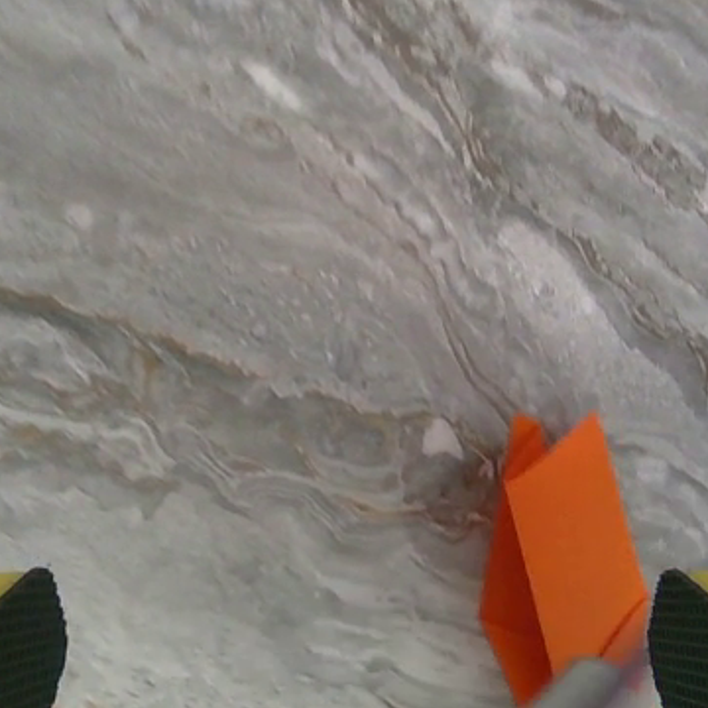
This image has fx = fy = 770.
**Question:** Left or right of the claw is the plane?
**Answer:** Right, as far as I can tell.

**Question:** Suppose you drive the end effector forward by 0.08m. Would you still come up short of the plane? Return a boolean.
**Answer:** true

